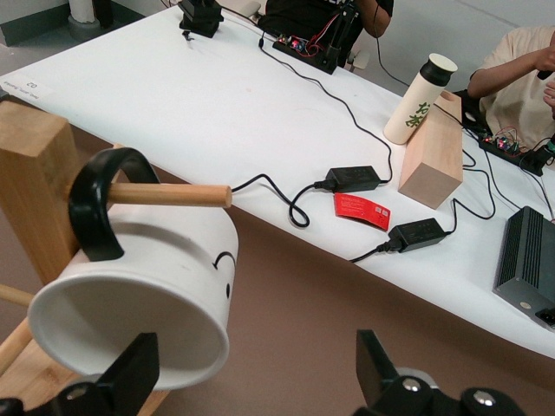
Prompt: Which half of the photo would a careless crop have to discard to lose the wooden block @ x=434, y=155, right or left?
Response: right

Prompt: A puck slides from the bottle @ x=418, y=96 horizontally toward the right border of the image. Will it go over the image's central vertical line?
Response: no

